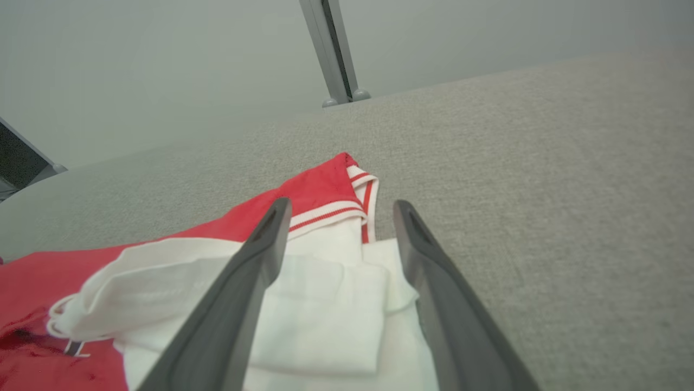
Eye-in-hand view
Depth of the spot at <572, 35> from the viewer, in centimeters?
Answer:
The spot at <572, 35> is at a depth of 45.4cm.
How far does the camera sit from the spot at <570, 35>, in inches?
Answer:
The distance between the lens and the spot at <570, 35> is 17.9in.
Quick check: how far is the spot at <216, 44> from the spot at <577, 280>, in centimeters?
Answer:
Between the spot at <216, 44> and the spot at <577, 280>, the distance is 64.6cm.
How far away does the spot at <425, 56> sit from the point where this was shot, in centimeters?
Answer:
The spot at <425, 56> is at a depth of 51.8cm.
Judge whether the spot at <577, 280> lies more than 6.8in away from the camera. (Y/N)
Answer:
N
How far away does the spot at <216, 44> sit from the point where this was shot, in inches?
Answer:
Looking through the camera, the spot at <216, 44> is about 20.8in away.
